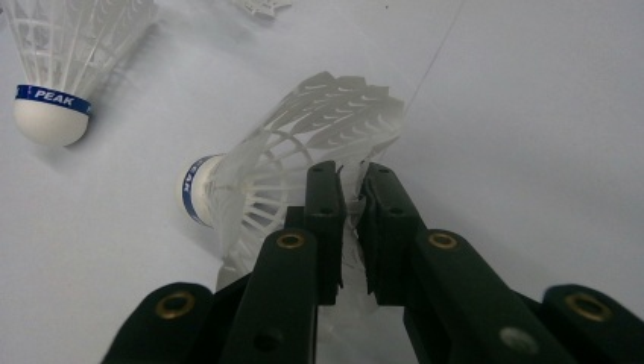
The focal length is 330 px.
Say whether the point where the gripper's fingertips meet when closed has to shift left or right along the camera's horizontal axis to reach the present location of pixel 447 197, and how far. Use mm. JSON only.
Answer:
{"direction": "right", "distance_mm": 37}

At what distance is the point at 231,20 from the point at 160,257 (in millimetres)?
119

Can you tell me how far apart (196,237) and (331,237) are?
0.073 meters

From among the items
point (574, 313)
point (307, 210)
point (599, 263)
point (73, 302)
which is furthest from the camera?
point (73, 302)

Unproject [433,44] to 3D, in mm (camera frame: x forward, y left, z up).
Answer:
(143, -49, 60)

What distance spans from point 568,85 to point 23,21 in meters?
0.215

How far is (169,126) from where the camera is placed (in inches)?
5.86

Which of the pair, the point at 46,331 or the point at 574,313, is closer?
the point at 574,313

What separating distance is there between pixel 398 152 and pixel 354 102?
0.026m

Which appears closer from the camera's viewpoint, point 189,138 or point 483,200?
point 483,200

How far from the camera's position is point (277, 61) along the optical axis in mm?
153

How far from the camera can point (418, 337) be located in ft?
0.226

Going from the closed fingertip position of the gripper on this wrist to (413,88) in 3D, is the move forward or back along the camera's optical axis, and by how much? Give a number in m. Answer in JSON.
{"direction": "forward", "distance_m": 0.024}

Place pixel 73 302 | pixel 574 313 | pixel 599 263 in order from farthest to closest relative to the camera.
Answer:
pixel 73 302 → pixel 599 263 → pixel 574 313

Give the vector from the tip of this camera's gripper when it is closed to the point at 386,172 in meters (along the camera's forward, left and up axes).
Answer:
(-0.010, -0.011, 0.012)

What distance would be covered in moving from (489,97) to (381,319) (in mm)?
95

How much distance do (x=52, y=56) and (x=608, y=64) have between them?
0.222 m

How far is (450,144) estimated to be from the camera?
12.6cm

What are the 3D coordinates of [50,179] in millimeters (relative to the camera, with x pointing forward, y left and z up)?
(149, 123, 1)

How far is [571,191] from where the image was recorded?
11.3 cm

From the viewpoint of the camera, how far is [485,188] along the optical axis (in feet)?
0.387

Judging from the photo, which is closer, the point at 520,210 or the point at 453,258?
the point at 453,258

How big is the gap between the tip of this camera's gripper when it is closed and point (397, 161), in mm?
29

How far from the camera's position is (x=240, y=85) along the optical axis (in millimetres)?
151

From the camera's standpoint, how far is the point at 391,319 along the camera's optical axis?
0.106m

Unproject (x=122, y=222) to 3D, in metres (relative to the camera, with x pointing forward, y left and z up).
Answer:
(0.136, 0.082, -0.016)

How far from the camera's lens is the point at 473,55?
0.138 m
